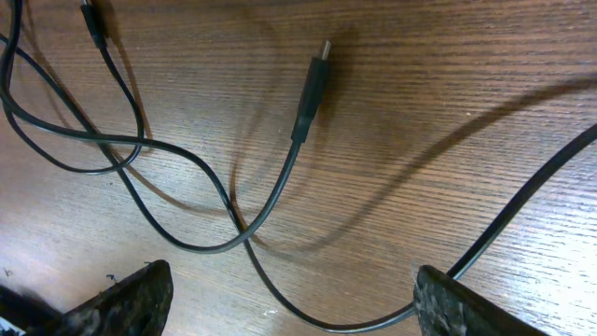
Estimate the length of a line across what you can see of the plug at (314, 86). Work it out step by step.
Actual size ≈ 4.2 cm
Opposite edges: (299, 142), (327, 40)
Size in pixels = √((327 - 299)² + (142 - 40)²) = 106 px
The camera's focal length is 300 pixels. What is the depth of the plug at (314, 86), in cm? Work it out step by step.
Depth = focal length · actual size / size in pixels = 300 · 4.2 / 106 = 11.9 cm
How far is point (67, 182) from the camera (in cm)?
24.7
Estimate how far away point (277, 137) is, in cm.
14.6
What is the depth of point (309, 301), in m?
0.177
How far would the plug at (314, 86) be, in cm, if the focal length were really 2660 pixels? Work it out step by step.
Depth = focal length · actual size / size in pixels = 2660 · 4.2 / 106 = 105.4 cm
